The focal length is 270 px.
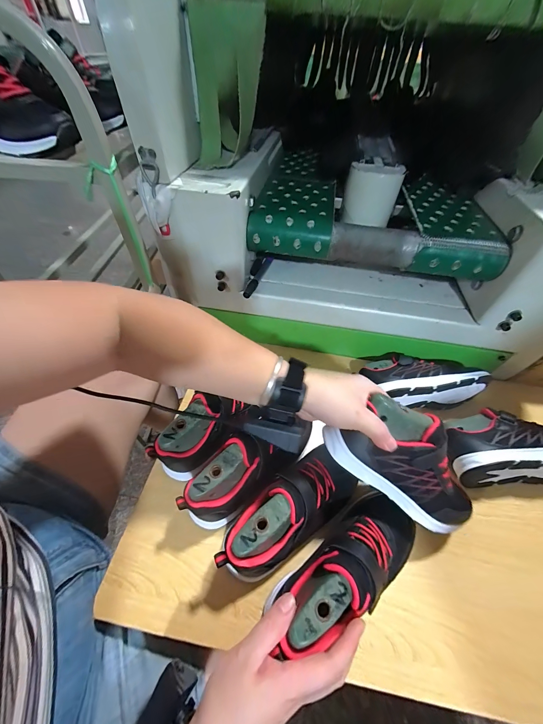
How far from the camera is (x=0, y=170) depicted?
335 mm

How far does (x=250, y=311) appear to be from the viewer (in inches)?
20.77

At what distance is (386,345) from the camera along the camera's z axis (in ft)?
1.766

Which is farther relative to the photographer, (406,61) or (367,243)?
(406,61)

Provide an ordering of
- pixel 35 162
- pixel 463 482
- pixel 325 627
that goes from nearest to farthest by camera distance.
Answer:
pixel 325 627 < pixel 35 162 < pixel 463 482

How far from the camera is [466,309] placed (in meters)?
0.501

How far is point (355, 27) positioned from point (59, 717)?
173.5cm

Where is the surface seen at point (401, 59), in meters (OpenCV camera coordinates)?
(0.504, -1.171, 1.031)

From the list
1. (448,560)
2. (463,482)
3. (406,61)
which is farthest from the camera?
(406,61)

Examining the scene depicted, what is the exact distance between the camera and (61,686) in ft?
0.837

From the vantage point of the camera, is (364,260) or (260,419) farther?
(364,260)

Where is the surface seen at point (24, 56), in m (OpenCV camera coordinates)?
(-0.318, -0.393, 0.342)

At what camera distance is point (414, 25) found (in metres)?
0.945

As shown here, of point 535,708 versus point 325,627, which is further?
point 535,708

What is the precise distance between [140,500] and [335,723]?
3.304 feet

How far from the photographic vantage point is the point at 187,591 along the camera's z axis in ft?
1.082

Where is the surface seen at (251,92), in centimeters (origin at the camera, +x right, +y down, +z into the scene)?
(-2.9, -38.8, 38.3)

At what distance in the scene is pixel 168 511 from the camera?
38.4cm

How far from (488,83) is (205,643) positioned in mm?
1874

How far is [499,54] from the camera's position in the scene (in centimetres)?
98.2

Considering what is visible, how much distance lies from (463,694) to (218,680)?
27.4 centimetres

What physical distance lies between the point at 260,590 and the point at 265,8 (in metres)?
0.727
